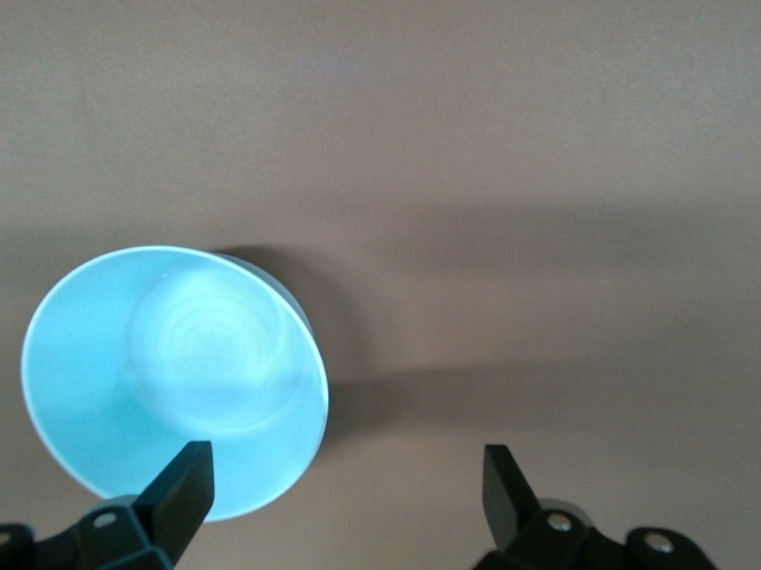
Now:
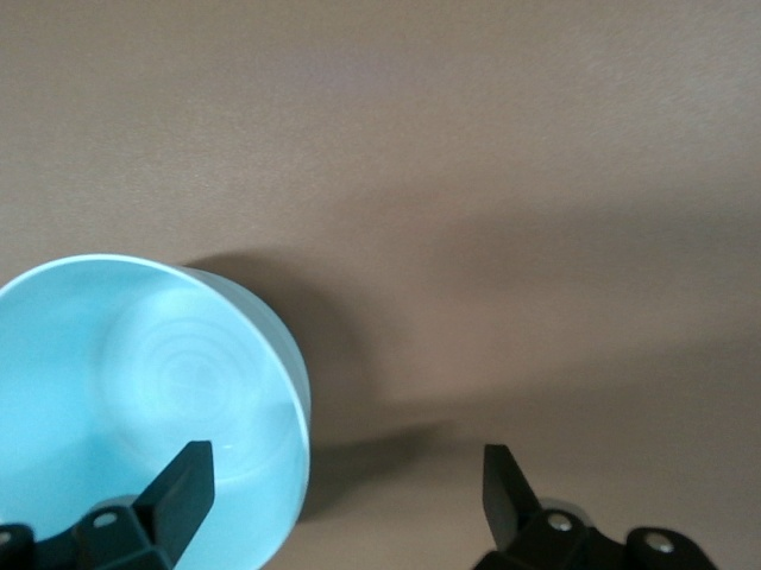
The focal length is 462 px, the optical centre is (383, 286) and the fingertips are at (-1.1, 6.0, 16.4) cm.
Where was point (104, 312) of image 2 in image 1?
[139, 290]
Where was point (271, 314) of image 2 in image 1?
[290, 297]
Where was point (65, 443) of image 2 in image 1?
[99, 399]
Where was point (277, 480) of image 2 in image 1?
[280, 433]
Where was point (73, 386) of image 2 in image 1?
[107, 353]
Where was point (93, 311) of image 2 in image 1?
[129, 290]
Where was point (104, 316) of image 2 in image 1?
[138, 293]
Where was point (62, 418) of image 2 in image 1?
[100, 376]
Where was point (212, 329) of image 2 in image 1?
[234, 305]
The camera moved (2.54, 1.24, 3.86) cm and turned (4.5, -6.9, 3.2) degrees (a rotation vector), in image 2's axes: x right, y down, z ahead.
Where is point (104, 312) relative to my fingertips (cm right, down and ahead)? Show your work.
Same point in image 1: (139, 290)
Lens distortion: small
With the camera's turn undone = (139, 290) rotated by (-4.5, 6.9, -3.2) degrees = (207, 337)
Shift in x = 207 - 104 = 103 px
Pixels from centre = 207 - 383 = -176 px
Depth = (focal length × move right - pixels from centre × move ahead) / shift = (462 × 2.54 - (-176) × 3.86) / 103 = (1173.48 - (-679.36)) / 103 = 1852.84 / 103 = 18.0 cm
Right of the camera = (x - centre x) × depth / focal length = (104 - 383) × 18.0 / 462 = -10.9 cm
Down from the camera = (y - centre y) × depth / focal length = (312 - 286) × 18.0 / 462 = 1.0 cm
Offset = (right, down, depth) - fingertips = (-10.9, 1.0, 18.0) - (-1.1, 6.0, 16.4) = (-9.8, -5.0, 1.6) cm
Between the fingers? no
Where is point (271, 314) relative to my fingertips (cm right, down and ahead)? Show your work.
Same point in image 1: (290, 297)
Lens distortion: small
With the camera's turn undone = (290, 297) rotated by (-4.5, 6.9, -3.2) degrees = (348, 337)
Shift in x = 348 - 271 = 77 px
Pixels from centre = 348 - 383 = -35 px
Depth = (focal length × move right - pixels from centre × move ahead) / shift = (462 × 2.54 - (-35) × 3.86) / 77 = (1173.48 - (-135.1)) / 77 = 1308.58 / 77 = 17.0 cm
Right of the camera = (x - centre x) × depth / focal length = (271 - 383) × 17.0 / 462 = -4.1 cm
Down from the camera = (y - centre y) × depth / focal length = (314 - 286) × 17.0 / 462 = 1.0 cm
Offset = (right, down, depth) - fingertips = (-4.1, 1.0, 17.0) - (-1.1, 6.0, 16.4) = (-3.0, -5.0, 0.6) cm
Between the fingers? no
